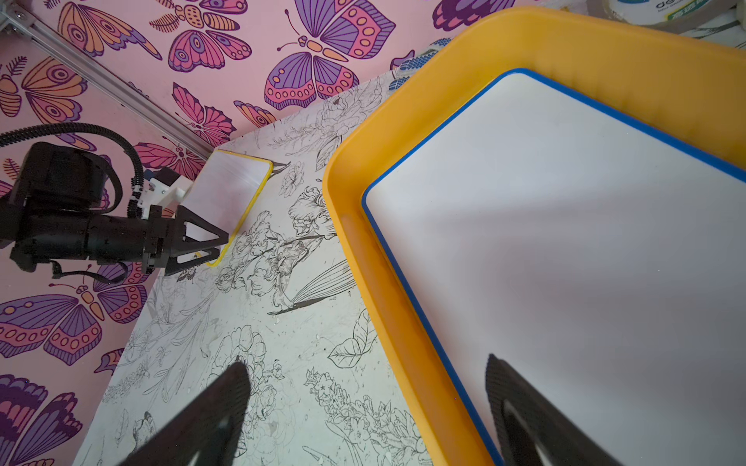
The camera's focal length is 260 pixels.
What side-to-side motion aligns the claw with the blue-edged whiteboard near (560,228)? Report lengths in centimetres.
Right: 14.5 centimeters.
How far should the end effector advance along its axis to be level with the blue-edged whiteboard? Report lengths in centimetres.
11.5 centimeters.
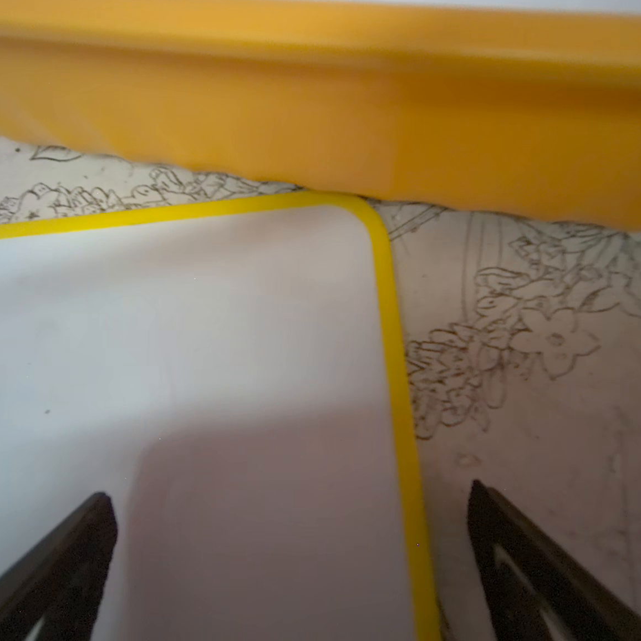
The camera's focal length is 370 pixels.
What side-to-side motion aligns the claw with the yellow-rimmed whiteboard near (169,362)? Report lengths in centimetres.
Left: 4.1 centimeters.
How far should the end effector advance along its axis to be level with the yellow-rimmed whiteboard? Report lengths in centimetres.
3.7 centimeters.
